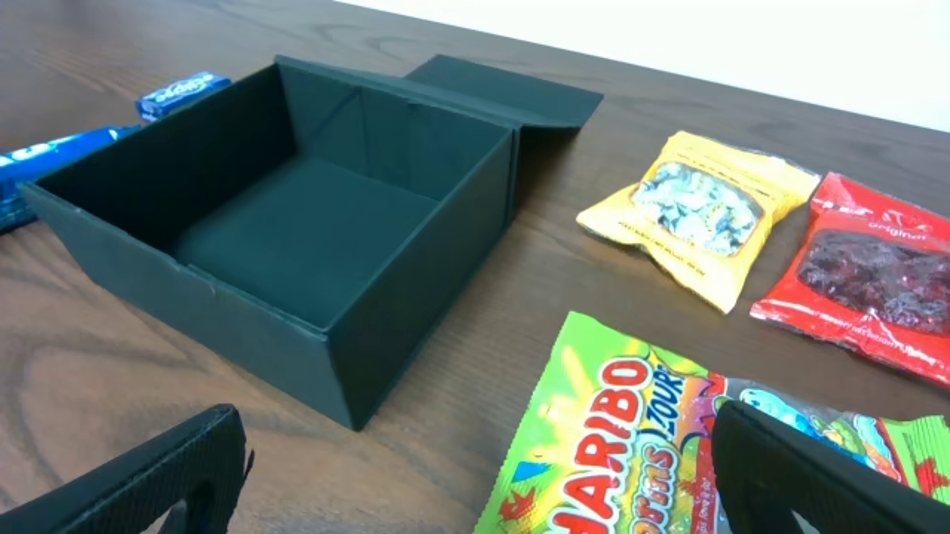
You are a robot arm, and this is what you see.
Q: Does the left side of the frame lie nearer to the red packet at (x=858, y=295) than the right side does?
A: No
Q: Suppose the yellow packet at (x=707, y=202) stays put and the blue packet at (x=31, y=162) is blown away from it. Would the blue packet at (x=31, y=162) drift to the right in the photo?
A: No
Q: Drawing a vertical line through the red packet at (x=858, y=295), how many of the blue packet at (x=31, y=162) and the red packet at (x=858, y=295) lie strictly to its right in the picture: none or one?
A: None
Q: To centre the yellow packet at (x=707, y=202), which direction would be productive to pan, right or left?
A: Right
